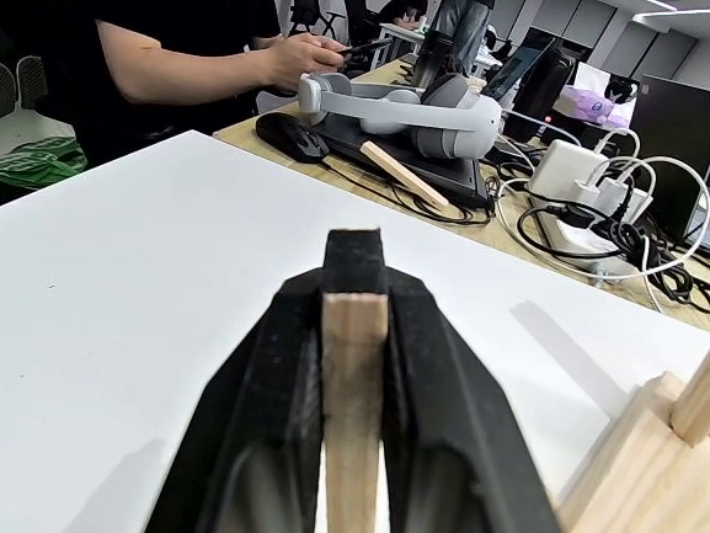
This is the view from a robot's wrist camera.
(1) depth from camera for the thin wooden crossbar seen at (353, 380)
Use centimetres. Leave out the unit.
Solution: 7.0
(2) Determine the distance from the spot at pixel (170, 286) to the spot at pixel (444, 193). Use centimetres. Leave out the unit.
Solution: 36.8
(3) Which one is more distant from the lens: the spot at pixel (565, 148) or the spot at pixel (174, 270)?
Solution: spot at pixel (565, 148)
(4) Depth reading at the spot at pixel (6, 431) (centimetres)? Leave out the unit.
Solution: 14.9
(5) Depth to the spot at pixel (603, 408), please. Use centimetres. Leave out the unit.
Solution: 26.2
